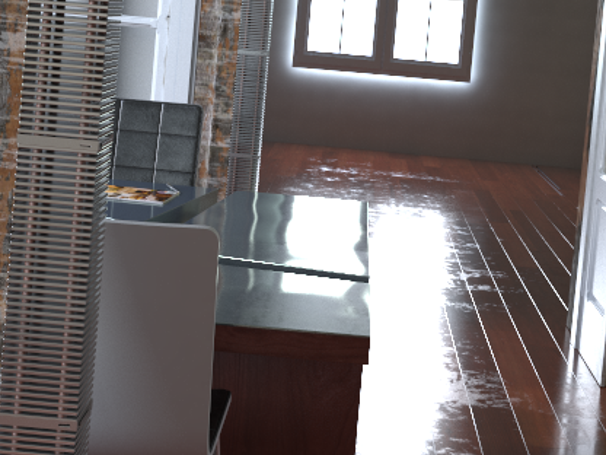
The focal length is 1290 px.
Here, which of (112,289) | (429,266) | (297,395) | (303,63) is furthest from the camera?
(303,63)

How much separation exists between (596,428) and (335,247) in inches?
52.6

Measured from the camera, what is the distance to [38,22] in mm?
1784

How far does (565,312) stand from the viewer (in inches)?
231

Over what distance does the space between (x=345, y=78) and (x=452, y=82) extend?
95cm

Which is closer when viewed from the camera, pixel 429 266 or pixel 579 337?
pixel 579 337

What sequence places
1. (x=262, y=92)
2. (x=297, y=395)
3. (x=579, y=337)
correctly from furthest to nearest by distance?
1. (x=579, y=337)
2. (x=262, y=92)
3. (x=297, y=395)

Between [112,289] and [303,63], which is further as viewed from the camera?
[303,63]

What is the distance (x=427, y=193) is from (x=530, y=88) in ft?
8.69

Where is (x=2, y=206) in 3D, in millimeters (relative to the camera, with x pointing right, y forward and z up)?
(-423, 1841, 31)

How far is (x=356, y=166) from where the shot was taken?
10.3 m

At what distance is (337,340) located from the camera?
260 centimetres

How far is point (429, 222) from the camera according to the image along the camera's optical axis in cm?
797

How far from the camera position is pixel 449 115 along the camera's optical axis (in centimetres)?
1145

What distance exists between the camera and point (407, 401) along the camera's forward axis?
173 inches

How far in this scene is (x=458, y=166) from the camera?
35.6ft

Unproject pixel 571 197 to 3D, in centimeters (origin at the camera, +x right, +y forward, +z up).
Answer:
(200, 959, 22)

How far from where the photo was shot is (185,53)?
490 cm

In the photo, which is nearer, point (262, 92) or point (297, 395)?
point (297, 395)

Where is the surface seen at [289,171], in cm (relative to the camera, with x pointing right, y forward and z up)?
(-10, 970, 42)

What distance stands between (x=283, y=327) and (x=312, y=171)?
722 cm

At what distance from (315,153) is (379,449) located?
279 inches

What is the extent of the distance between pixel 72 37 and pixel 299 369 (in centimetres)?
147
